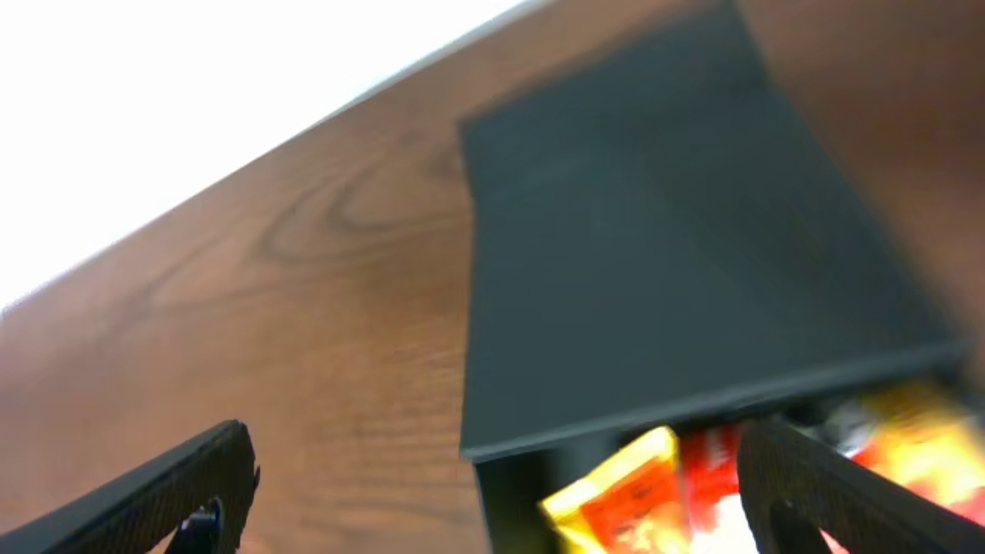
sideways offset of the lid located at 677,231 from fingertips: Right: 9.2 cm
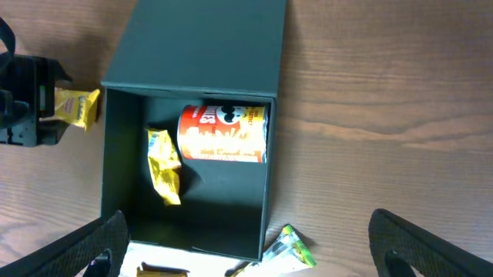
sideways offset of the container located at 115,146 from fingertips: Left: 15.9 cm
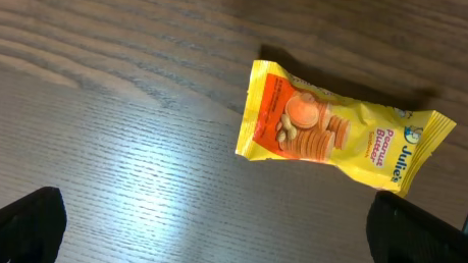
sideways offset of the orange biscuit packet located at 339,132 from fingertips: Right: 7.5 cm
